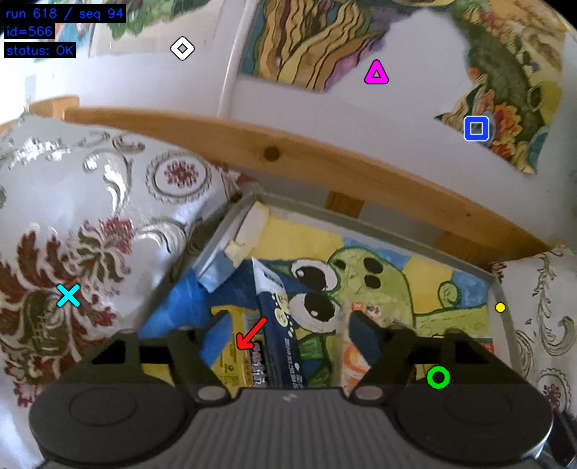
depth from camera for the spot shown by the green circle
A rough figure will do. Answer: Around 6 cm
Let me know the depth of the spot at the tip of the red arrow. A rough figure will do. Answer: Around 19 cm
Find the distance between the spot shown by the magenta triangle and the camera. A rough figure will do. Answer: Around 29 cm
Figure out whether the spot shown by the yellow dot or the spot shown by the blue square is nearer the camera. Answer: The spot shown by the yellow dot
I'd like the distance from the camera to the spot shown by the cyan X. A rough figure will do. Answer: Around 16 cm
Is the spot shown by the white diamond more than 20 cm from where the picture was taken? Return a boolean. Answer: True
